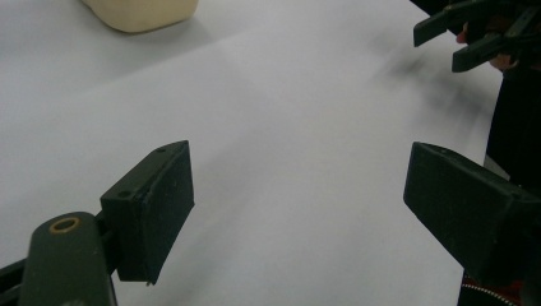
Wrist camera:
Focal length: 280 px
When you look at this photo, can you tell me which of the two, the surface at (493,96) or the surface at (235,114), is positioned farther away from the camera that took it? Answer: The surface at (493,96)
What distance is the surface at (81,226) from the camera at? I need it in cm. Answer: ~6.3 cm
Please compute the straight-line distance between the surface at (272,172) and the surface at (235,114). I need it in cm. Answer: ~5.5 cm
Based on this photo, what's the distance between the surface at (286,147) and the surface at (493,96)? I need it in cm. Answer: ~37.6 cm
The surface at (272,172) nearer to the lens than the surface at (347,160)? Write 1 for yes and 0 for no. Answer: 1
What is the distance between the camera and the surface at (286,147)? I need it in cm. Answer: ~21.7 cm
